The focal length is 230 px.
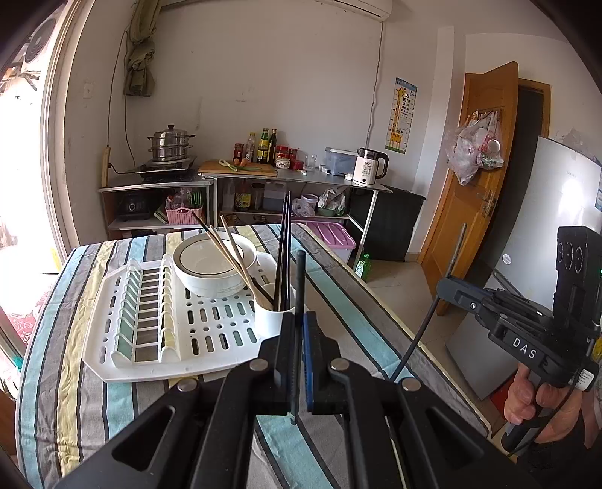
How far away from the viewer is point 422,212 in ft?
6.117

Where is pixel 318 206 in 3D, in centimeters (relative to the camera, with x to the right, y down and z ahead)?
(15.7, -38.9, 168.8)

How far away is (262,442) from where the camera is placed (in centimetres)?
20.7

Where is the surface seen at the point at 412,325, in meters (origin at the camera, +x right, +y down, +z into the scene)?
(0.776, 0.450, 1.378)

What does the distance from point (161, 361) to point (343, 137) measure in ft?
5.867

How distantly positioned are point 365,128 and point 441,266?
1.273 m

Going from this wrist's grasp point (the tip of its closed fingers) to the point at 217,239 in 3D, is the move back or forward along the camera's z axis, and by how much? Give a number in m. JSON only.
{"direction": "forward", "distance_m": 0.170}

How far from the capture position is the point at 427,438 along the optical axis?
0.134 feet

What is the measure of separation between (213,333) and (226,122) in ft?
4.967

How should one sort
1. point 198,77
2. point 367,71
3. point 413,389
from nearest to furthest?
point 413,389, point 198,77, point 367,71

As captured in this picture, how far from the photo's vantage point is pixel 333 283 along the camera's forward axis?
49.9 cm

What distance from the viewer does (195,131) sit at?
1324 millimetres

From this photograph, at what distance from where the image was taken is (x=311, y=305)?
1.413 feet

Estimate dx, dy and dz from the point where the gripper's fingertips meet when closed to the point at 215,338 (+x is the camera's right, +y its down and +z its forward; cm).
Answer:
(-12.4, 8.7, 19.2)

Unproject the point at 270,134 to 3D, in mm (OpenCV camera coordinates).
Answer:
(-186, -856, 1431)

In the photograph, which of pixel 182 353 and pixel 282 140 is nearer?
pixel 182 353

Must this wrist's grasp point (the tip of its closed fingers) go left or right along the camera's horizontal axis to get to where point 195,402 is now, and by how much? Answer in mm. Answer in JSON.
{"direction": "left", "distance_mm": 32}

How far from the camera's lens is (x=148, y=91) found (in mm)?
1024

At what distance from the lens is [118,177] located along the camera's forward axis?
1.074 metres

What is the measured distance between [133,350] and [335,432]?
30.5cm

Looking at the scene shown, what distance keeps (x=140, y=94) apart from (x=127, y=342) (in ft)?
5.430

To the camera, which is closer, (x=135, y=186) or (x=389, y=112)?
(x=135, y=186)

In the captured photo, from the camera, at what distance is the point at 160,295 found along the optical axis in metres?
0.368

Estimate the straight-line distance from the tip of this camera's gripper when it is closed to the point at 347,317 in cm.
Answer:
31.0

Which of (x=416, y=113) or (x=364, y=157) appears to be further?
(x=416, y=113)

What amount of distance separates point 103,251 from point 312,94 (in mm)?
1607

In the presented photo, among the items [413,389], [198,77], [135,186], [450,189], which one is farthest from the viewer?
[450,189]
